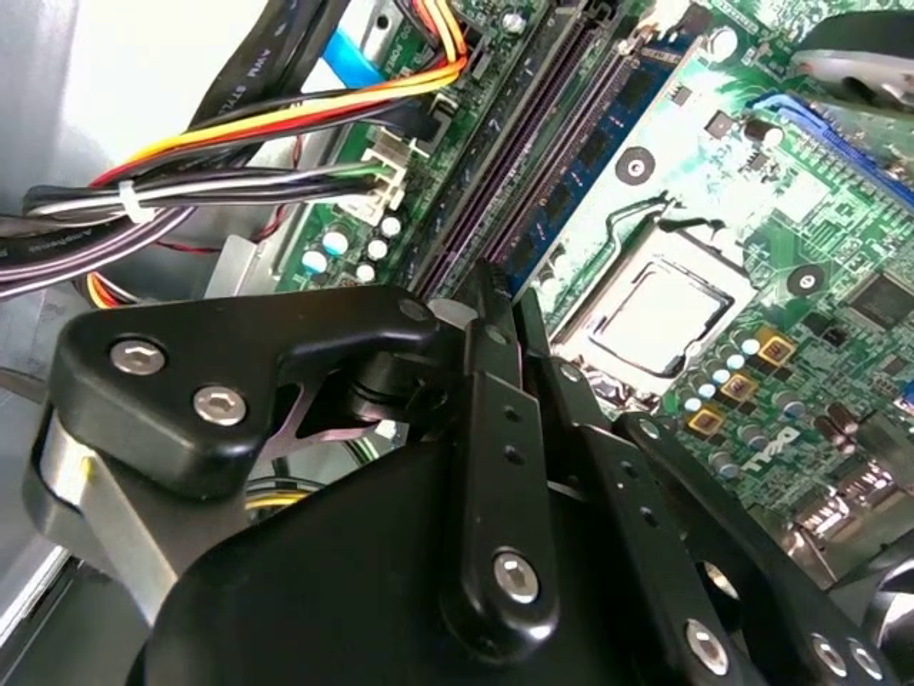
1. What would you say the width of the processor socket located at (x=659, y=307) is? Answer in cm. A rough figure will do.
about 5 centimetres
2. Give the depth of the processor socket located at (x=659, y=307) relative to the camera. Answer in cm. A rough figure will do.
about 19 centimetres
